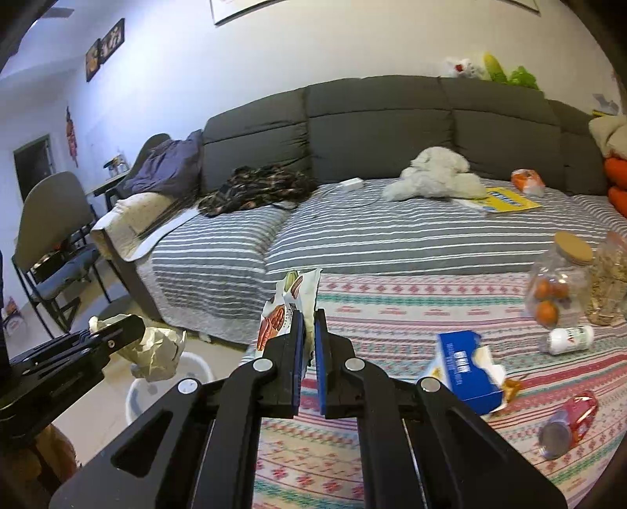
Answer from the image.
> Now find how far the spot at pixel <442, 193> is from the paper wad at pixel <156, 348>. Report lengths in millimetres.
628 mm.
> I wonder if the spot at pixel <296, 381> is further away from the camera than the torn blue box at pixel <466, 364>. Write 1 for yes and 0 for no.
0
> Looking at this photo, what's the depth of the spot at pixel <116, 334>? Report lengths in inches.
5 in.
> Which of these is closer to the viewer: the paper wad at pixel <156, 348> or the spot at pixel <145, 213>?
The paper wad at pixel <156, 348>.
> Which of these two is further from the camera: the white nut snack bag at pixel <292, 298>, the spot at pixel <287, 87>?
The spot at pixel <287, 87>.
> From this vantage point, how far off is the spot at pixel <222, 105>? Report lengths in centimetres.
108 cm.
